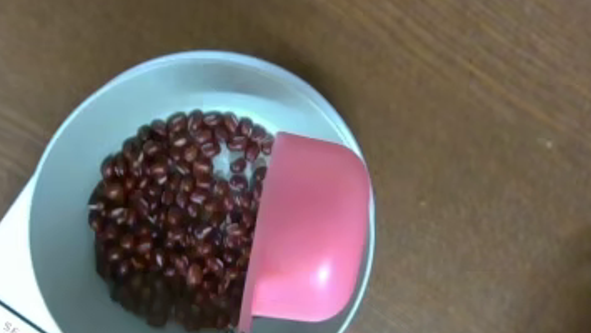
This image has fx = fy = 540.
Hey, which is nearer the camera, the spot at (337, 42) or the red-brown beans at (167, 232)?
The red-brown beans at (167, 232)
Say the depth of the white bowl at (65, 188). Give it in inches. No need to be exact.
~8 inches
Is the spot at (257, 152) set back farther from the camera than the spot at (397, 207)? (yes/no)
No
Check: the spot at (531, 227) nearer than 30 inches to camera? (yes/no)
Yes
distance from camera to the spot at (268, 37), in inches? No need to be exact.
~11 inches
What's the distance to the spot at (342, 27) from the camera position, in inches? No need to be exact.
~11 inches
Estimate depth: the spot at (528, 97). Give it in inches. No need to be exact.
~11 inches
